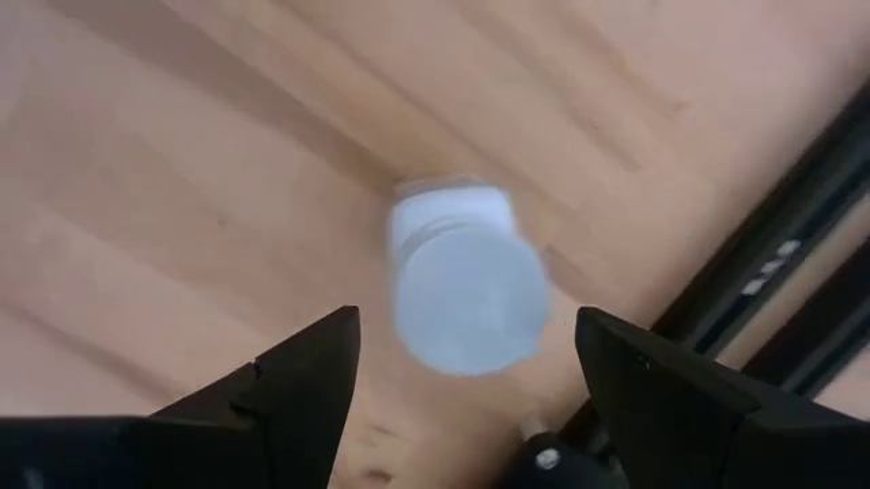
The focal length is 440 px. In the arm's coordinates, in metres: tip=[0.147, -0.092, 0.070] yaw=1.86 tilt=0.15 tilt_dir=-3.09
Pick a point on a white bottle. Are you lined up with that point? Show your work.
White bottle: pixel (469, 273)
Spot straight below the gripper: (474, 320)
Gap right in the image ≈ -0.002 m
Gap up in the image ≈ 0.012 m
Image right, in the arm's axes = (cos(yaw), sin(yaw)) = (cos(1.86), sin(1.86)) = (-0.285, 0.958)
Image up, in the arm's axes = (-sin(yaw), cos(yaw)) = (-0.958, -0.285)
Move = gap right × image right + gap up × image up = -0.002 × (-0.285, 0.958) + 0.012 × (-0.958, -0.285) = (-0.011, -0.005) m
Goal = tip + move = (0.147, -0.092) + (-0.011, -0.005) = (0.136, -0.097) m
Length of the move = √((-0.011)² + (-0.005)²) = 0.012 m
Lined up (within 0.02 m)? 0.012 < 0.02, so yes
